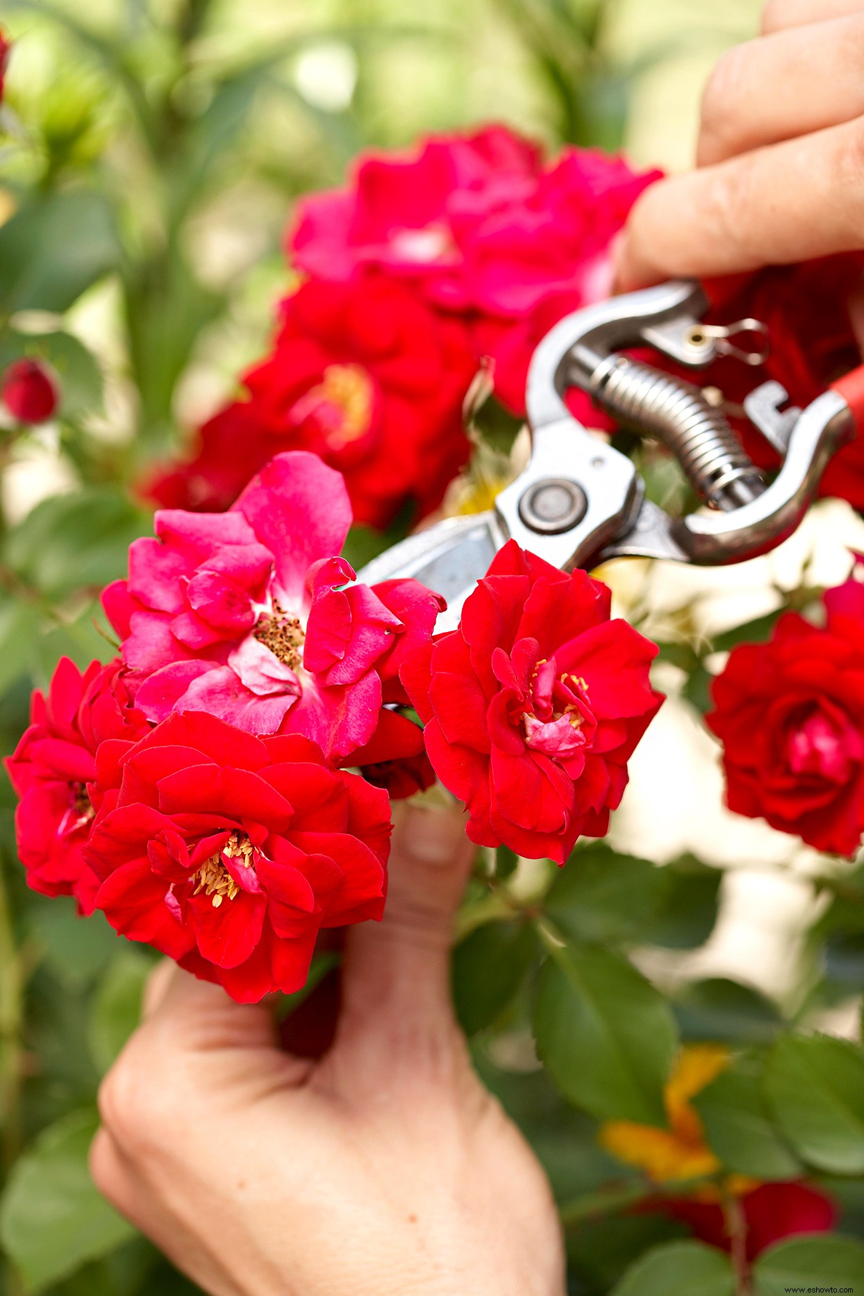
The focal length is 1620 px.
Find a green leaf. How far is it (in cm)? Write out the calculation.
Position in the image: (604, 1033)
Edge pixels: (565, 946), (646, 1124)
Apparent span = sqrt((646 - 565)^2 + (1124 - 946)^2) = 196 px
Real span ≈ 4.5 cm
Distance = focal length * real span / apparent span = 1620 * 4.5 / 196 = 37.2 cm
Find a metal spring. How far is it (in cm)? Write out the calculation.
Position in the image: (681, 428)
Edge pixels: (606, 360), (757, 495)
Apparent span = sqrt((757 - 606)^2 + (495 - 360)^2) = 203 px
Real span ≈ 4.3 cm
Distance = focal length * real span / apparent span = 1620 * 4.3 / 203 = 34.3 cm
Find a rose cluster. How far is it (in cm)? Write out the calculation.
Position in the image: (412, 317)
Edge pixels: (183, 507), (587, 149)
Apparent span = sqrt((587 - 183)^2 + (507 - 149)^2) = 540 px
Real span ≈ 13.7 cm
Distance = focal length * real span / apparent span = 1620 * 13.7 / 540 = 41.1 cm
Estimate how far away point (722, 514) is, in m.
0.334
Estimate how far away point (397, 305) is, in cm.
40.5
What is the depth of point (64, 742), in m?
0.315
